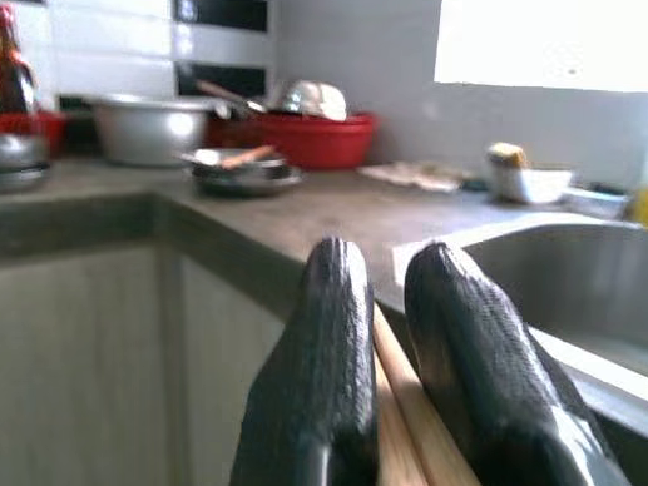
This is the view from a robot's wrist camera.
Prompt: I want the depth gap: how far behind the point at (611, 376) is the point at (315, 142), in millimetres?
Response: 656

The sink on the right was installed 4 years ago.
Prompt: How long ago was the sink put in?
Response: 4 years ago

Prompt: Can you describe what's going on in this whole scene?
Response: This is a kitchen counter running around a corner, with pale cabinet fronts below and a metal sink on the right. Basins, bowls and other kitchenware sit along the back of the counter, and a bright window is at the upper right. Two dark gripper fingers reach in from the bottom, with light wooden sticks between them.

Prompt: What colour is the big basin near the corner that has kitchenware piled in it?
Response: Red

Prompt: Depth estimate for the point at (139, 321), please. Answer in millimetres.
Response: 831

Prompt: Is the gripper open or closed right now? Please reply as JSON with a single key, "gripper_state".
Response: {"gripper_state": "closed"}

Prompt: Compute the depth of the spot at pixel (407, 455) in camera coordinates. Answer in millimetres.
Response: 69

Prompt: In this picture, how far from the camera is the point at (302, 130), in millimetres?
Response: 963

